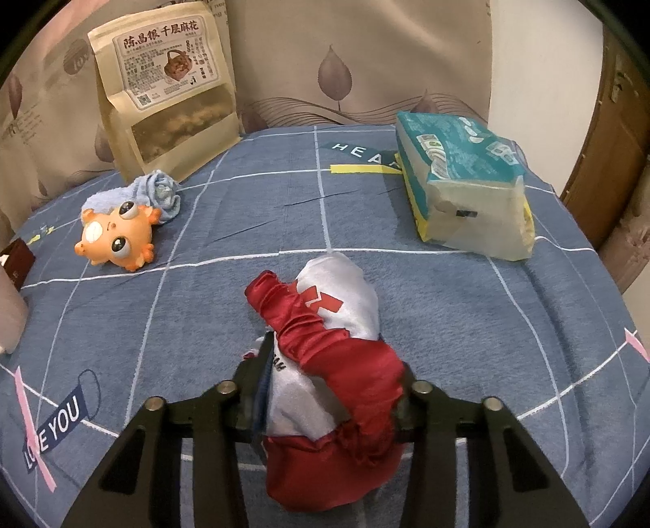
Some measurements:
1. is the spot at pixel (117,286) closer than 3.2 in to the camera
No
2. What is the distance between the camera and the spot at pixel (143,382)?
About 4.2 in
3. How far away from the viewer does the spot at pixel (266,301) sit?
About 4.5 in
4. How far into the scene is the spot at pixel (200,97), counting from the camera?
About 8.8 in
5. What's the depth to the spot at pixel (395,268)?
About 6.2 in
